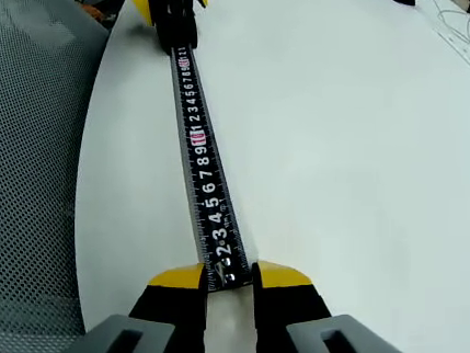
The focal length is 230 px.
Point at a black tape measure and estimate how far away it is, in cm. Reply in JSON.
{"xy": [216, 226], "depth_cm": 13.1}
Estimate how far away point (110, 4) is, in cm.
91.0
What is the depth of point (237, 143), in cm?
17.5
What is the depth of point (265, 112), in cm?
18.8
